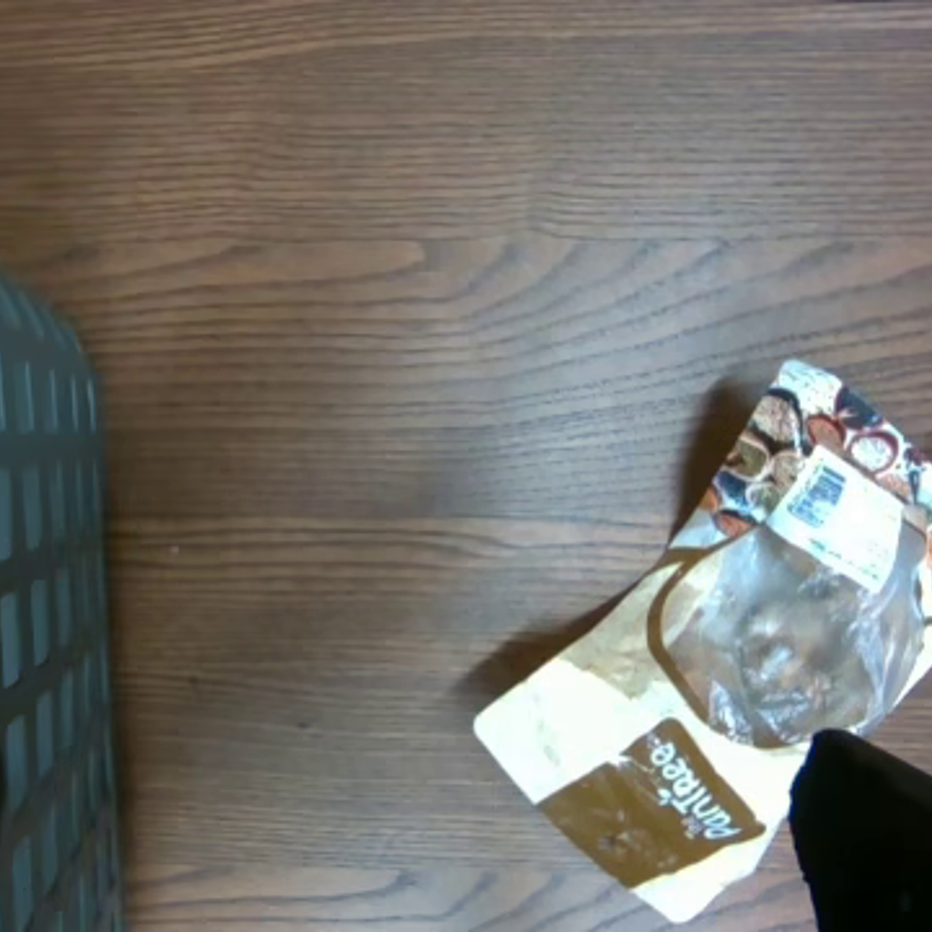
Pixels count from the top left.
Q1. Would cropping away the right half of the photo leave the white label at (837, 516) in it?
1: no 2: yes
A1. 1

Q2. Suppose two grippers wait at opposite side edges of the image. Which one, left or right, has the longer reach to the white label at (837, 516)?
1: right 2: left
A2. 2

